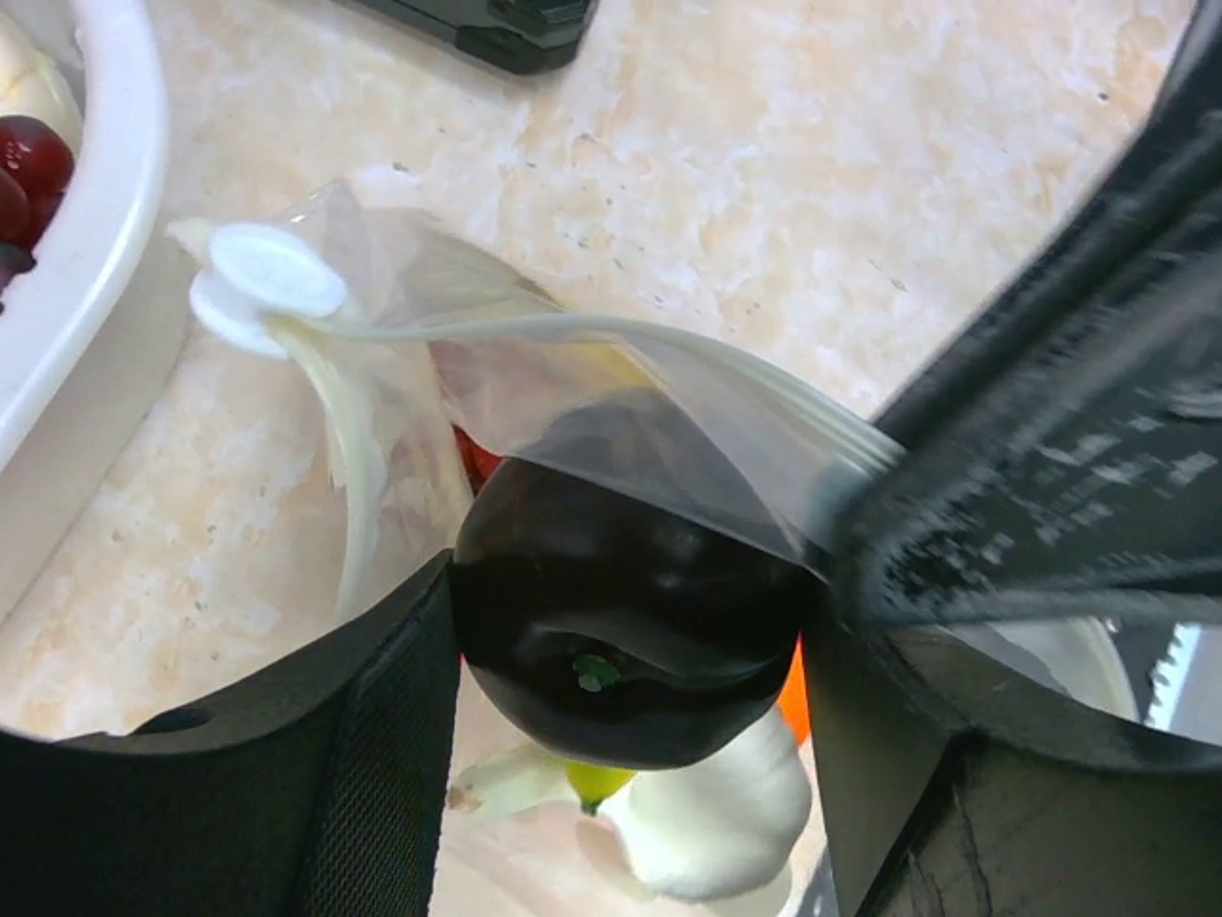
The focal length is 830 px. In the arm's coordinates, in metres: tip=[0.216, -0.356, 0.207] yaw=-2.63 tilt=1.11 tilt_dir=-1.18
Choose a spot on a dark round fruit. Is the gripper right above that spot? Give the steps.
Dark round fruit: at (619, 660)
Where the gripper would land: (639, 565)
Offset right in the image ≈ -0.009 m
Offset up in the image ≈ -0.017 m
Image right, in the arm's axes = (cos(yaw), sin(yaw)) = (cos(-2.63), sin(-2.63)) = (-0.872, -0.490)
Image up, in the arm's axes = (-sin(yaw), cos(yaw)) = (0.490, -0.872)
Move = offset right * image right + offset up * image up = -0.009 * (-0.872, -0.490) + (-0.017) * (0.490, -0.872) = (0.000, 0.019) m
New position = tip + move = (0.216, -0.356) + (0.000, 0.019) = (0.216, -0.337) m
Distance to move = sqrt(0.000^2 + 0.019^2) = 0.019 m
Lined up (within 0.02 m)? 0.019 < 0.02, so yes
